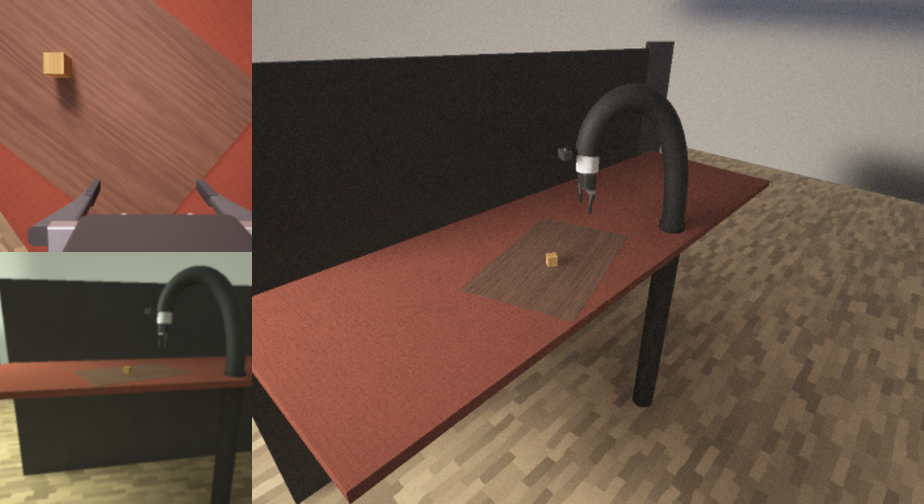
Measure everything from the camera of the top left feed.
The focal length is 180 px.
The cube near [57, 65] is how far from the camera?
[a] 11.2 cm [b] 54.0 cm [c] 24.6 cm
c
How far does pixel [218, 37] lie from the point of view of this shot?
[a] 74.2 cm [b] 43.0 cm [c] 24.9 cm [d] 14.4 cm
c
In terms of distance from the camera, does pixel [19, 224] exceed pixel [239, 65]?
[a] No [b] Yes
b
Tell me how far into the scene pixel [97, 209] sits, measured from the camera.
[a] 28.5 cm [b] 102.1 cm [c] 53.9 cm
a
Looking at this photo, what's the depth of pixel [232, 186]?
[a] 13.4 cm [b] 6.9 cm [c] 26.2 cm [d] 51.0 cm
c
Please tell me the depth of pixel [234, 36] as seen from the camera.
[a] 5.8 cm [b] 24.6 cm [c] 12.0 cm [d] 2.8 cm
b
